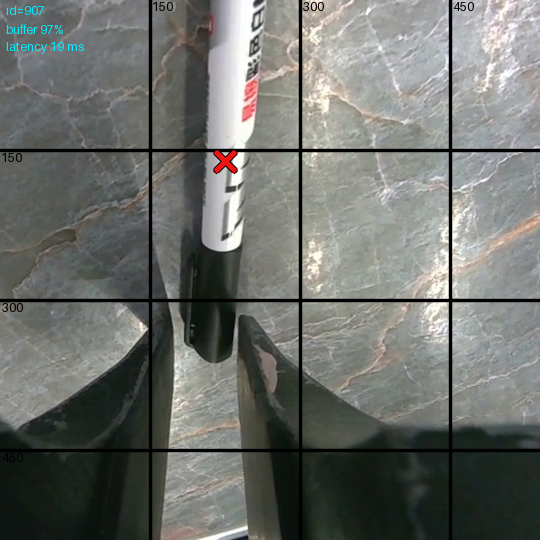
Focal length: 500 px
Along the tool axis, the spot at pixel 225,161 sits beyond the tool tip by 0.7 cm.
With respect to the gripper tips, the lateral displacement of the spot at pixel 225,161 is 0.5 cm to the right.
